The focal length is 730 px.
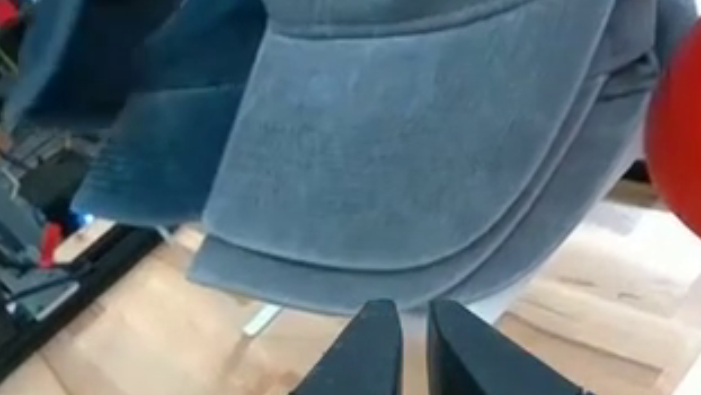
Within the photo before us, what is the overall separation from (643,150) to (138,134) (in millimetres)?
228

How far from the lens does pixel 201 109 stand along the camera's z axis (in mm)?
345

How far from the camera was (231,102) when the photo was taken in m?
0.341

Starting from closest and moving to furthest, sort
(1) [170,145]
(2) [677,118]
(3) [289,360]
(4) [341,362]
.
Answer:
(4) [341,362], (2) [677,118], (1) [170,145], (3) [289,360]

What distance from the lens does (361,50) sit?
25.2 centimetres

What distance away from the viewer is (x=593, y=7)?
0.244m

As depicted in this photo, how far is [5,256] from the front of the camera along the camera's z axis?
2.416ft

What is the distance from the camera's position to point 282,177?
0.811 feet

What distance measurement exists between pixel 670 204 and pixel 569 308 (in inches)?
8.27

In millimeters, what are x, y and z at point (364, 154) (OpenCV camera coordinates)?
(4, -14, 239)

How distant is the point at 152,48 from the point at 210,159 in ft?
0.190

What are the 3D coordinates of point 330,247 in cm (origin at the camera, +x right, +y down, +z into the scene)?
(-0.6, 1.6, 23.2)

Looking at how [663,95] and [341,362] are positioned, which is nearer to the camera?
[341,362]

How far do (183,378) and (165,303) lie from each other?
124 millimetres

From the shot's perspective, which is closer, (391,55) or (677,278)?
(391,55)

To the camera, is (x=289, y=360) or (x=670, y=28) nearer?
(x=670, y=28)

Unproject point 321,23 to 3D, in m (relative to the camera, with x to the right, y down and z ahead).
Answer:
(-0.010, -0.062, 0.263)

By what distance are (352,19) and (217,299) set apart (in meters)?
0.423

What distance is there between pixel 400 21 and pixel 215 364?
1.258 ft

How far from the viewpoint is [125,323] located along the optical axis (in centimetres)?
68.1

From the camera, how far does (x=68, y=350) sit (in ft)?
2.257

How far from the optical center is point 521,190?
0.238 m

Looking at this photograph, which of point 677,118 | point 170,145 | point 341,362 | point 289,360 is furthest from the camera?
point 289,360
